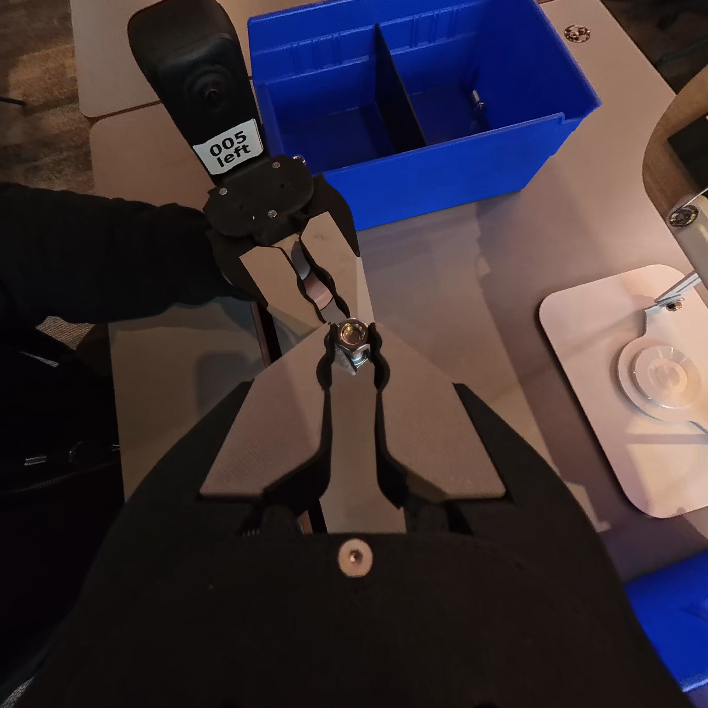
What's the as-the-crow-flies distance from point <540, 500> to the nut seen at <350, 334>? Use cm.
Around 10.6 centimeters, point to point.
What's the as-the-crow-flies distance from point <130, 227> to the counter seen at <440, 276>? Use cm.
Around 31.3 centimeters, point to point.
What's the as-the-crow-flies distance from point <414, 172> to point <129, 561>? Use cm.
Around 31.6 centimeters, point to point.
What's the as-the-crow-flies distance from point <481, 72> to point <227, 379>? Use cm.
Around 48.9 centimeters, point to point.
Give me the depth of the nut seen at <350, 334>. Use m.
Roughly 0.151 meters from the viewpoint.
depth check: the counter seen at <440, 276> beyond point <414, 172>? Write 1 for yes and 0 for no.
1
